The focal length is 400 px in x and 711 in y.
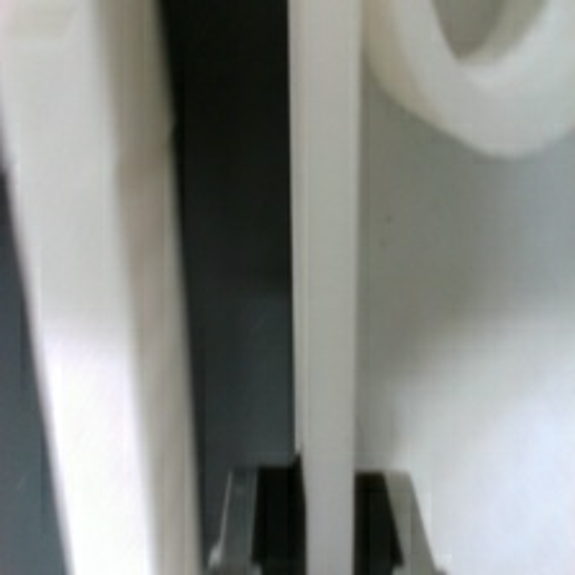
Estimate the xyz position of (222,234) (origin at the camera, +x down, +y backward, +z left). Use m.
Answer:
(-0.007, -0.109, 0.019)

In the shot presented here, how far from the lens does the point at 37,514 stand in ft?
0.43

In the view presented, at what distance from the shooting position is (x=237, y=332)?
0.373 ft

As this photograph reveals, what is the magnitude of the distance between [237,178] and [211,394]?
3.6 centimetres

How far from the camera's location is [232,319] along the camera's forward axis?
4.45 inches

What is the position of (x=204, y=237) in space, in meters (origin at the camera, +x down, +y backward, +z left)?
(-0.007, -0.110, 0.024)

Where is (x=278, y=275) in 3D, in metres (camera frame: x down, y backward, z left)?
(-0.001, -0.110, 0.004)

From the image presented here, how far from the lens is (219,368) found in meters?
0.12

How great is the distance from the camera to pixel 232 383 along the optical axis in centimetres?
11.6

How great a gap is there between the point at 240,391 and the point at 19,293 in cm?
6.4

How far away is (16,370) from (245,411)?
6.8cm

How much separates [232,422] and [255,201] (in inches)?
1.48

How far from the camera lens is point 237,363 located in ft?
0.38

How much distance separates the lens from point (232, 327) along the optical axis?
0.373 ft

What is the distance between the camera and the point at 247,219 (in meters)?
0.11

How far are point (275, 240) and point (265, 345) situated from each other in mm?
17

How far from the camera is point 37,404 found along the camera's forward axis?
0.401 ft

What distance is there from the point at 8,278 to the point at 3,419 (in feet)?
0.09
